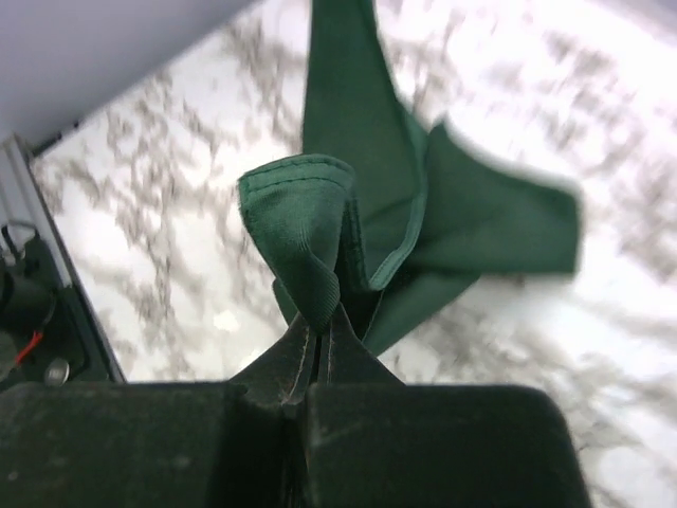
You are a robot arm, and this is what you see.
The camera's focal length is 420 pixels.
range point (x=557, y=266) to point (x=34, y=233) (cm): 62.0
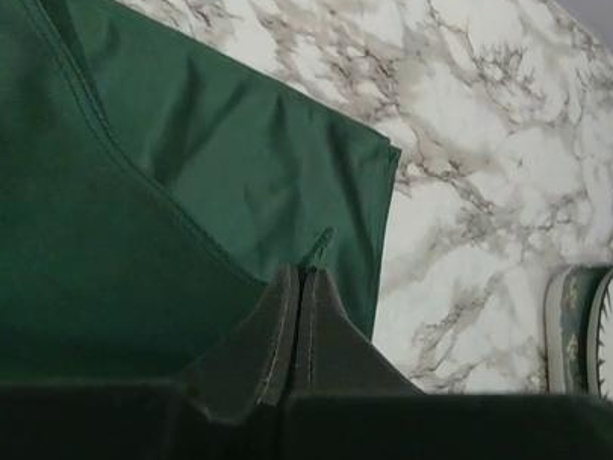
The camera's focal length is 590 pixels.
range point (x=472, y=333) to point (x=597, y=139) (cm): 33.3
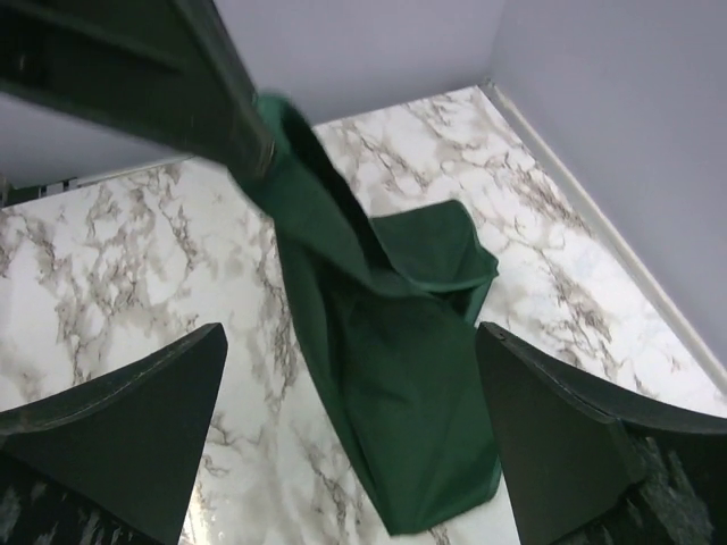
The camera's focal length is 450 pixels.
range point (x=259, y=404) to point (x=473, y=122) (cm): 49.1
